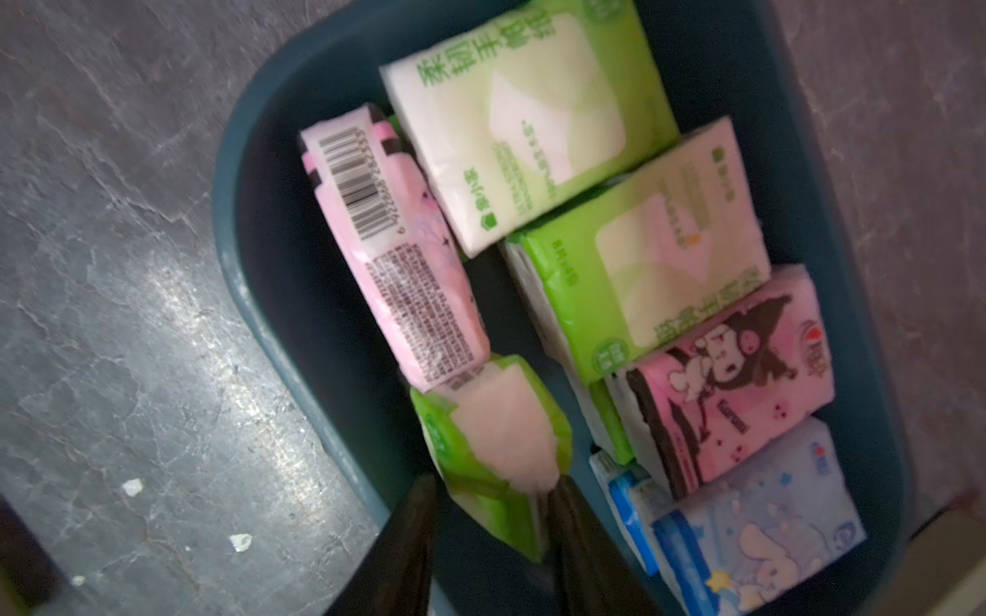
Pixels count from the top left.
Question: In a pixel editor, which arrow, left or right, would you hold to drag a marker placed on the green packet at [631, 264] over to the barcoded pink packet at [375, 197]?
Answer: left

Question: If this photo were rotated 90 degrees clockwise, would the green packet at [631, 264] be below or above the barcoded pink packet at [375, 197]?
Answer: below

